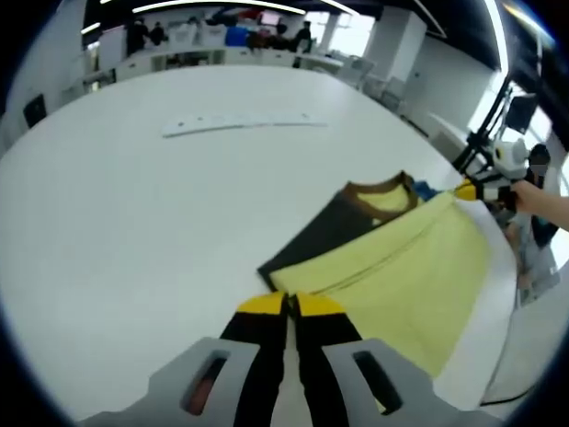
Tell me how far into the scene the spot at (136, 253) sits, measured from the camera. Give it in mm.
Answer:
127 mm, roughly.
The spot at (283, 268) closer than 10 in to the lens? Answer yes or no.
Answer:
yes
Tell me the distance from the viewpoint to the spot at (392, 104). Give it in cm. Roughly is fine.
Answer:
Approximately 256 cm.
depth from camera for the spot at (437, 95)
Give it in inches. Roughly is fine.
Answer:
Maybe 104 in.
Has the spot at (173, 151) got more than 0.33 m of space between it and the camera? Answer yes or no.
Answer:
no
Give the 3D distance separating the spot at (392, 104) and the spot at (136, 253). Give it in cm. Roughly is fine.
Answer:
Looks like 362 cm.
